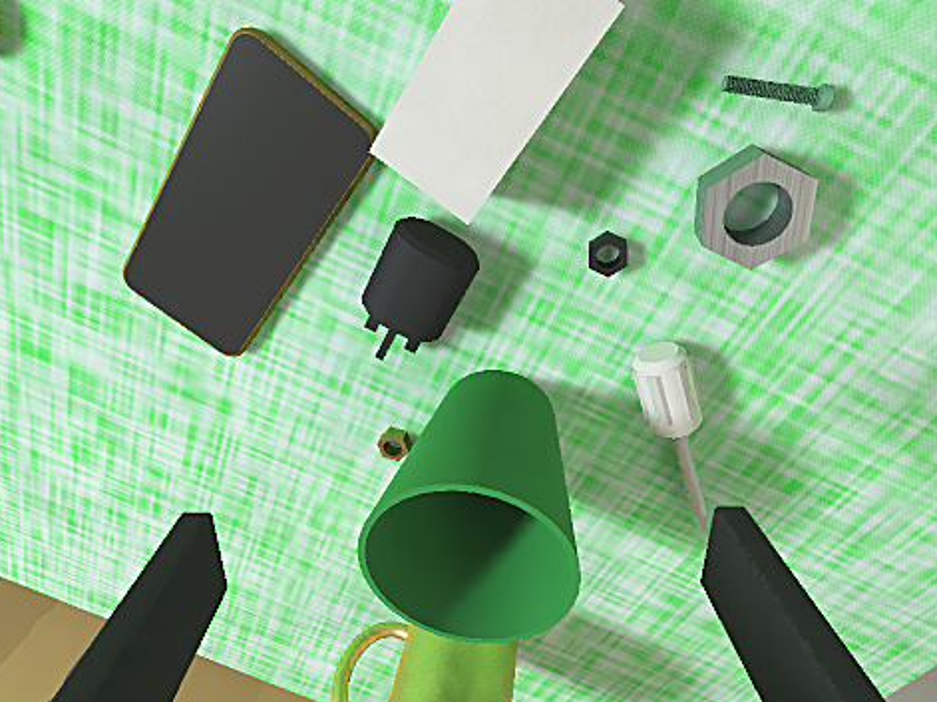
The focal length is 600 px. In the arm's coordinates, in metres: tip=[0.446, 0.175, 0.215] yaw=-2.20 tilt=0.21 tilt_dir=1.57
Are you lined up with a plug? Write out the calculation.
Plug: pixel (418, 283)
Going straight down, the gripper lands at: (523, 277)
Gap right in the picture ≈ -0.042 m
Gap up in the picture ≈ 0.008 m
Picture right, in the arm's axes = (cos(yaw), sin(yaw)) = (cos(-2.20), sin(-2.20)) = (-0.589, -0.808)
Picture up, in the arm's axes = (-sin(yaw), cos(yaw)) = (0.808, -0.589)
Move = gap right * picture right + gap up * picture up = -0.042 * (-0.589, -0.808) + 0.008 * (0.808, -0.589) = (0.031, 0.029) m
Target = tip + move = (0.446, 0.175) + (0.031, 0.029) = (0.477, 0.204) m
Length of the move = sqrt(0.031^2 + 0.029^2) = 0.042 m
Lined up (within 0.02 m)? 0.042 >= 0.02, so no
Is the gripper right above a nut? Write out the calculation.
Nut: pixel (611, 265)
Going straight down, the gripper lands at: (523, 277)
Gap right in the picture ≈ 0.038 m
Gap up in the picture ≈ 0.010 m
Picture right, in the arm's axes = (cos(yaw), sin(yaw)) = (cos(-2.20), sin(-2.20)) = (-0.589, -0.808)
Picture up, in the arm's axes = (-sin(yaw), cos(yaw)) = (0.808, -0.589)
Move = gap right * picture right + gap up * picture up = 0.038 * (-0.589, -0.808) + 0.010 * (0.808, -0.589) = (-0.014, -0.037) m
Target = tip + move = (0.446, 0.175) + (-0.014, -0.037) = (0.432, 0.138) m
Length of the move = sqrt((-0.014)^2 + (-0.037)^2) = 0.040 m
Lined up (within 0.02 m)? 0.040 >= 0.02, so no
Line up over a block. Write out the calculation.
Block: pixel (486, 92)
Going straight down, the gripper lands at: (523, 277)
Gap right in the picture ≈ -0.013 m
Gap up in the picture ≈ 0.082 m
Picture right, in the arm's axes = (cos(yaw), sin(yaw)) = (cos(-2.20), sin(-2.20)) = (-0.589, -0.808)
Picture up, in the arm's axes = (-sin(yaw), cos(yaw)) = (0.808, -0.589)
Move = gap right * picture right + gap up * picture up = -0.013 * (-0.589, -0.808) + 0.082 * (0.808, -0.589) = (0.074, -0.038) m
Target = tip + move = (0.446, 0.175) + (0.074, -0.038) = (0.520, 0.137) m
Length of the move = sqrt(0.074^2 + (-0.038)^2) = 0.083 m
Lined up to begin with (within 0.02 m)? 0.083 >= 0.02, so no
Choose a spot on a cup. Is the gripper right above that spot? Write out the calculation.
Cup: pixel (478, 539)
Going straight down, the gripper lands at: (523, 277)
Gap right in the picture ≈ -0.013 m
Gap up in the picture ≈ -0.115 m
Picture right, in the arm's axes = (cos(yaw), sin(yaw)) = (cos(-2.20), sin(-2.20)) = (-0.589, -0.808)
Picture up, in the arm's axes = (-sin(yaw), cos(yaw)) = (0.808, -0.589)
Move = gap right * picture right + gap up * picture up = -0.013 * (-0.589, -0.808) + (-0.115) * (0.808, -0.589) = (-0.085, 0.078) m
Target = tip + move = (0.446, 0.175) + (-0.085, 0.078) = (0.361, 0.253) m
Length of the move = sqrt((-0.085)^2 + 0.078^2) = 0.115 m
Lined up (within 0.02 m)? 0.115 >= 0.02, so no
